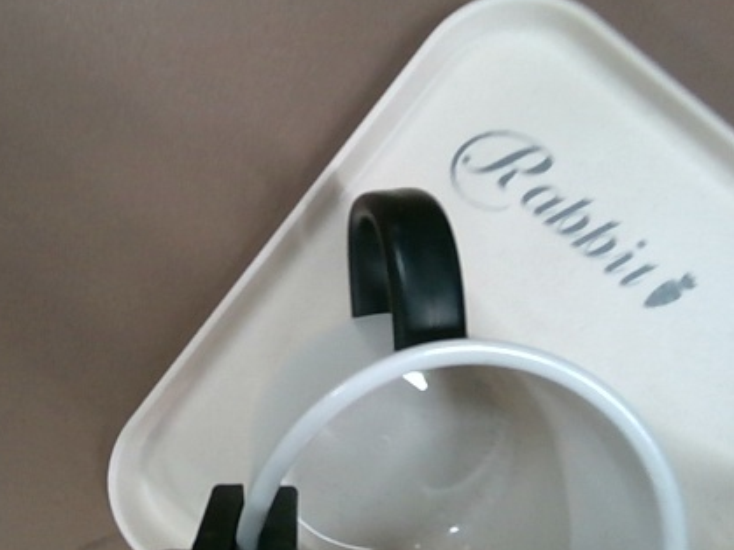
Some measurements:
Range to point (484, 286)? (in centimetres) Tell me briefly.
The camera is 22.5 centimetres from point (484, 286).

Please identify which of point (606, 431) and point (86, 119) is nearest the camera. Tell me briefly.
I'd say point (606, 431).

Q: distance between point (86, 216) and point (321, 463)? (in centimetres) Tell me briefly.
Around 11.1 centimetres, point to point.

Tell me if point (419, 324) is farther away than point (705, 156).
no

Tell me the distance from the viewpoint to point (86, 216). (in centimetres) Tell me briefly.
21.7 centimetres.

Camera distance of point (321, 463)? (in centimetres) Tell me briefly.
20.7 centimetres, roughly.

Straight-line distance, point (86, 119) to point (705, 156)? (in centimetres) Tell me briefly.
That's roughly 19.9 centimetres.

